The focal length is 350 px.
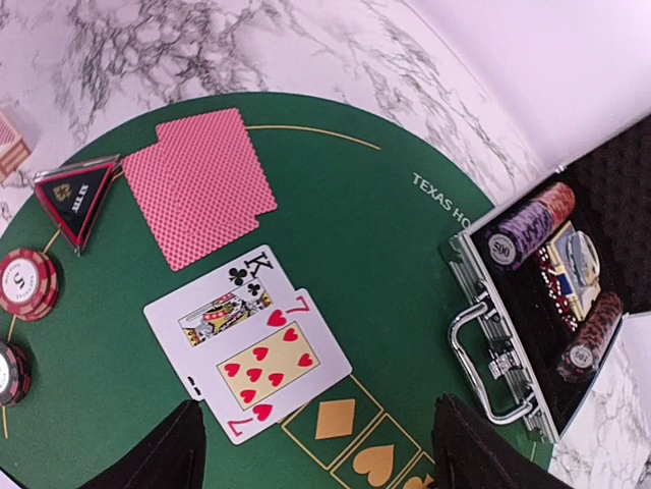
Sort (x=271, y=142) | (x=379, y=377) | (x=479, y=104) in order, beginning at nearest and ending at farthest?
(x=379, y=377)
(x=271, y=142)
(x=479, y=104)

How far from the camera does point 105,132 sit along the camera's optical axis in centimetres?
21.0

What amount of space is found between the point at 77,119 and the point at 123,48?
8.2cm

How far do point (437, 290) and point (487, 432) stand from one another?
0.193 m

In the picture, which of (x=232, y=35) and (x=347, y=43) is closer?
(x=232, y=35)

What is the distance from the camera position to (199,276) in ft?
0.667

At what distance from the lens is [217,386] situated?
0.608ft

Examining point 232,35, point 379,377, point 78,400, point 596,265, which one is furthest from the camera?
point 596,265

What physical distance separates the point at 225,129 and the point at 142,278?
120mm

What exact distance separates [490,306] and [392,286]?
76mm

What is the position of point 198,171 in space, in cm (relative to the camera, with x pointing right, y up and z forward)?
(-7.9, 4.7, 22.3)

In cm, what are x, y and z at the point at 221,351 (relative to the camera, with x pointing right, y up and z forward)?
(-5.6, -6.4, 19.3)

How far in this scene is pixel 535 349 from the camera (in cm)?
22.4

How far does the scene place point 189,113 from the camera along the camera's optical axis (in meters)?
0.236

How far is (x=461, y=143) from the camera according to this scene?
0.326 m

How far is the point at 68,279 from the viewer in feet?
0.571

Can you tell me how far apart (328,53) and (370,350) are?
26.8 centimetres

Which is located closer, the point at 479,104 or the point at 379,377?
the point at 379,377

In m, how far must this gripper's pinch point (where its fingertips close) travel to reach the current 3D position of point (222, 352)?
0.115

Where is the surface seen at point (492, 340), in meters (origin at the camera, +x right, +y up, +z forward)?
(0.140, -0.078, 0.247)

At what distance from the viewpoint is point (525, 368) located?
225mm

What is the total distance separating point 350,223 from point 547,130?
0.309 meters

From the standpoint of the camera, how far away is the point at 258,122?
0.252 meters

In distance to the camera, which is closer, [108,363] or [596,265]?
[108,363]

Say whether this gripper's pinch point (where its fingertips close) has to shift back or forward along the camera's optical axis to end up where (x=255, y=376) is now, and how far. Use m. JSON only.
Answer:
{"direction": "forward", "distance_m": 0.101}

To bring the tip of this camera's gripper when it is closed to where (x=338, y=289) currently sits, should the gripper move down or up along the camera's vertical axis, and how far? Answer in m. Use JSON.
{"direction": "up", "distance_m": 0.020}

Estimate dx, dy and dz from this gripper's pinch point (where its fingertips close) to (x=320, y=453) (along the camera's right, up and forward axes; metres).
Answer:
(0.001, -0.079, 0.097)
